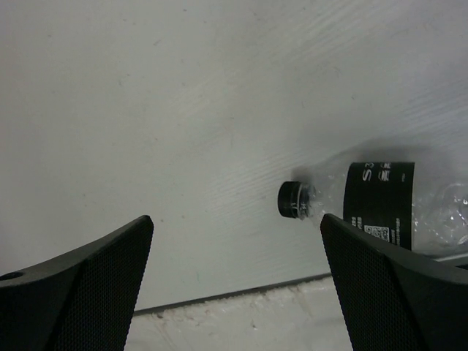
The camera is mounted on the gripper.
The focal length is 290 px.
(1) Left or right: which way does the raised white lip travel to reach the black label in this shot?
Solution: right
(2) The raised white lip doesn't move. Which direction in the frame, up or down, does the black label have to travel to reach it?
Solution: down
(3) If the gripper picked up the raised white lip, would it bring it closer to the camera or farther from the camera to place it at the black label?
Solution: closer
